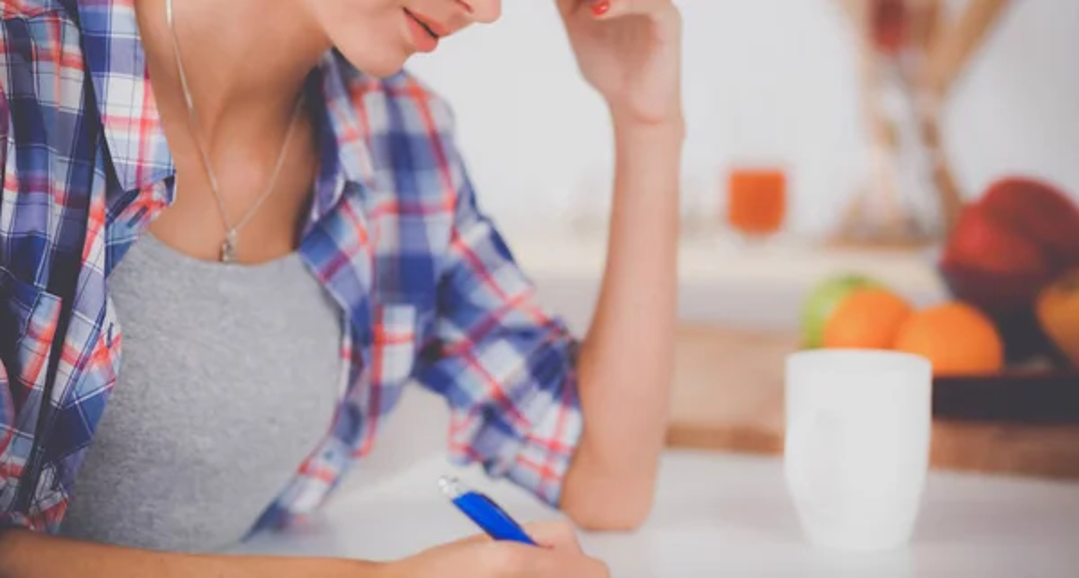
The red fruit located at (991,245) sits 5.5 ft from the camera.
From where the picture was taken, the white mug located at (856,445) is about 4.1 ft away.
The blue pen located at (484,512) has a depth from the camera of 3.8 ft.
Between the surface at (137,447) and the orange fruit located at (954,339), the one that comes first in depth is the surface at (137,447).
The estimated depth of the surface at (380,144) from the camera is 4.6 ft.
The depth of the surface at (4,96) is 3.7 ft.
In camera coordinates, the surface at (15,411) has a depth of 3.8 ft.
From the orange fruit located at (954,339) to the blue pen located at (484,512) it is 1.5 ft.
